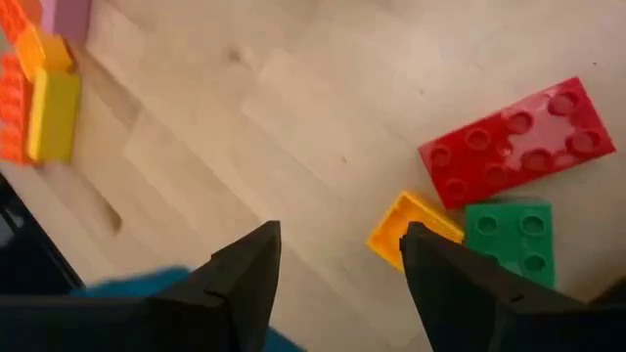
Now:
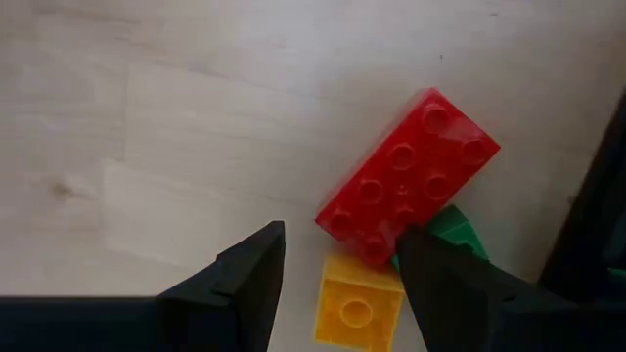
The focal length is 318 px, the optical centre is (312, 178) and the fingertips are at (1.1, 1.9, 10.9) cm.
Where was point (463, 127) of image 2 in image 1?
[587, 116]
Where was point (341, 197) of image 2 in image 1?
[451, 135]
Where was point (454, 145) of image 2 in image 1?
[572, 127]
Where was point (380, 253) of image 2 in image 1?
[458, 193]
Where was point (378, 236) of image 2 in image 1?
[464, 179]
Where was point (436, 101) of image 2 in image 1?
[575, 86]
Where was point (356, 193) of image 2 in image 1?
[465, 135]
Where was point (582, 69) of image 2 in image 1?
out of view
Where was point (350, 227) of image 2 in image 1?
[444, 163]
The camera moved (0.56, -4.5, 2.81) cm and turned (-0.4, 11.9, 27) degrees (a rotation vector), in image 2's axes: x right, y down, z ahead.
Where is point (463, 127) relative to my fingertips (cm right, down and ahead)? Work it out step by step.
Same point in image 1: (587, 116)
Lens distortion: small
With the camera's turn undone = (587, 116) rotated by (0.4, -11.9, -27) degrees = (442, 32)
Shift in y = 32 - 127 = -95 px
Pixels from centre = 32 - 178 = -146 px
Depth = (focal length * move down - pixels from centre * move ahead) / shift = (318 * (-4.5) - (-146) * 2.81) / (-95) = (-1431 - (-410.26)) / (-95) = -1020.74 / (-95) = 10.7 cm
Right of the camera = (x - centre x) * depth / focal length = (463 - 312) * 10.7 / 318 = 5.1 cm
Down from the camera = (y - centre y) * depth / focal length = (127 - 178) * 10.7 / 318 = -1.7 cm
From the fingertips = (right, down, depth) - fingertips = (5.1, -1.7, 10.7) - (1.1, 1.9, 10.9) = (4.0, -3.6, -0.2) cm
Between the fingers? no
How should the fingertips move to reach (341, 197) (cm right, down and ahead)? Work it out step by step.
Same point in image 1: (451, 135)
Lens distortion: small
With the camera's turn undone = (451, 135) rotated by (0.4, -11.9, -27) degrees = (348, 95)
Shift in y = 95 - 197 = -102 px
Pixels from centre = 95 - 178 = -83 px
Depth = (focal length * move down - pixels from centre * move ahead) / shift = (318 * (-4.5) - (-83) * 2.81) / (-102) = (-1431 - (-233.23)) / (-102) = -1197.77 / (-102) = 11.7 cm
Right of the camera = (x - centre x) * depth / focal length = (341 - 312) * 11.7 / 318 = 1.1 cm
Down from the camera = (y - centre y) * depth / focal length = (197 - 178) * 11.7 / 318 = 0.7 cm
From the fingertips = (right, down, depth) - fingertips = (1.1, 0.7, 11.7) - (1.1, 1.9, 10.9) = (0.0, -1.2, 0.8) cm
Between the fingers? maybe
